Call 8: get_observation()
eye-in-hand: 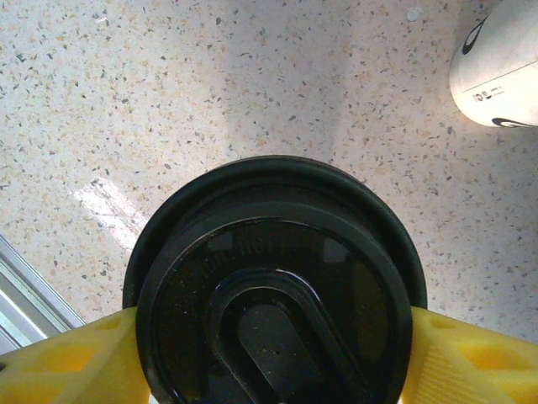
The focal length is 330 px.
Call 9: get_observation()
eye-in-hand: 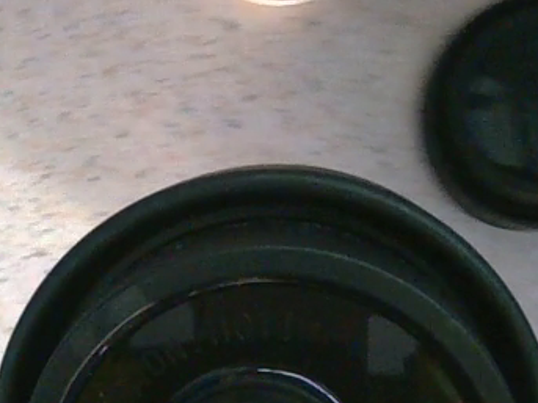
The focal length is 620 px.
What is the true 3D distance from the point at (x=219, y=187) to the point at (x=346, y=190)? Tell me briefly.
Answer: Roughly 19mm in a straight line.
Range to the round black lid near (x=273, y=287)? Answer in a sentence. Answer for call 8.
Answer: I'd say 80mm.
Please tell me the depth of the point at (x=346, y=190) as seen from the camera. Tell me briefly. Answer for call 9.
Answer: Roughly 90mm from the viewpoint.
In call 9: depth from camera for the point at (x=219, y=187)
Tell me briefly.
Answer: Looks like 90mm.
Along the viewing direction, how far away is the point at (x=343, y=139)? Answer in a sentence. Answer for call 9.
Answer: It's about 249mm away.
